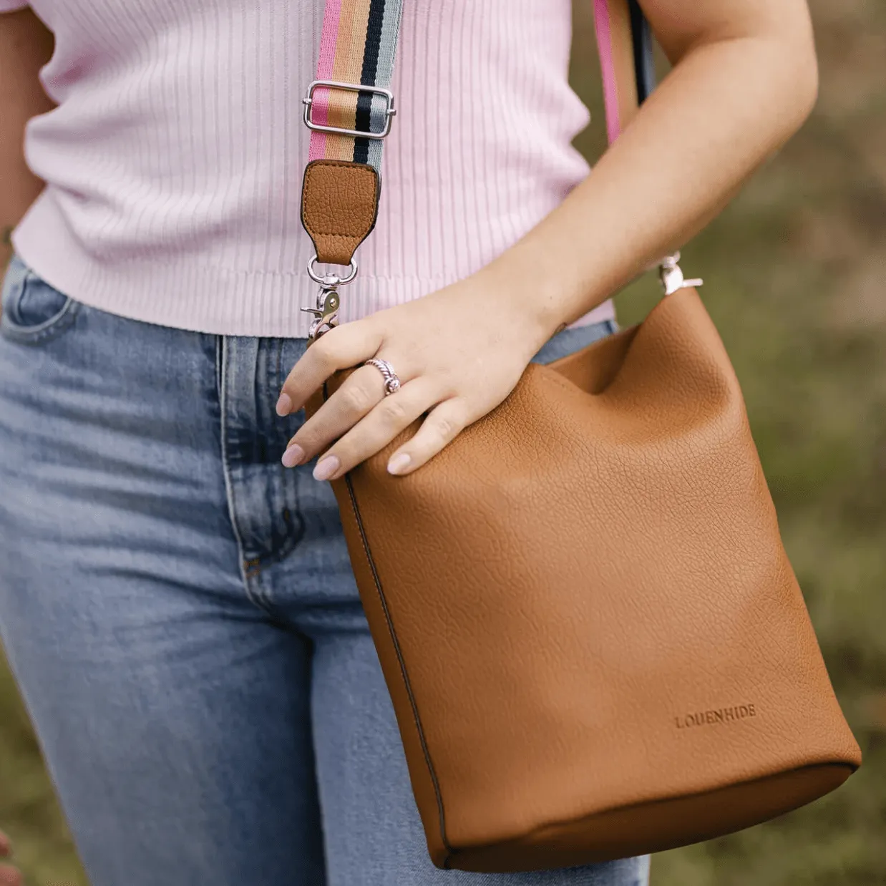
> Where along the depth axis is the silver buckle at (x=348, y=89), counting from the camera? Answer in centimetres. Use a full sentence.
Relative to the camera, the silver buckle at (x=348, y=89) sits at a depth of 87.6 cm.
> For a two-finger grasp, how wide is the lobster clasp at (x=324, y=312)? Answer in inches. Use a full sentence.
To grasp the lobster clasp at (x=324, y=312), the gripper must open about 0.8 in.
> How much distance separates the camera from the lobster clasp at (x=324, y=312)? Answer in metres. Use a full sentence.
Relative to the camera, the lobster clasp at (x=324, y=312) sits at a depth of 0.894 m.
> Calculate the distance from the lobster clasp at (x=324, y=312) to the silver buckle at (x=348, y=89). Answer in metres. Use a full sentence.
The lobster clasp at (x=324, y=312) and the silver buckle at (x=348, y=89) are 0.119 m apart.
